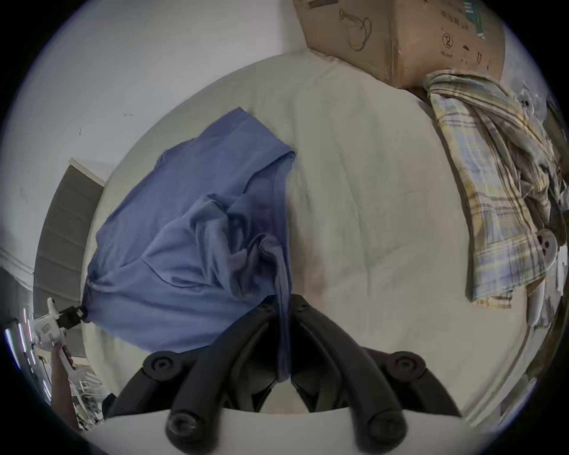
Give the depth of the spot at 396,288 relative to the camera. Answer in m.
0.113 m
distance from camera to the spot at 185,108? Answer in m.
0.461 m
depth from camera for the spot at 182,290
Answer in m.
0.160 m
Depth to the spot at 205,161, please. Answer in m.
0.235 m
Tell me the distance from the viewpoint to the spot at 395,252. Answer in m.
0.123 m
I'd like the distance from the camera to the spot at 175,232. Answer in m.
0.176 m
